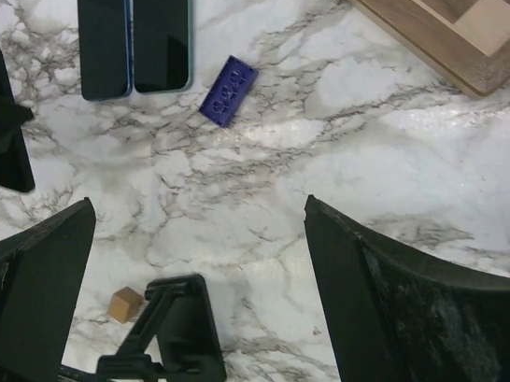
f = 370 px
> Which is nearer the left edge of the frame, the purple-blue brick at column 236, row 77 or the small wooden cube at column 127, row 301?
The small wooden cube.
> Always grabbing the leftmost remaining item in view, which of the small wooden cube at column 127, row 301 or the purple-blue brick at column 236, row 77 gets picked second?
The purple-blue brick.
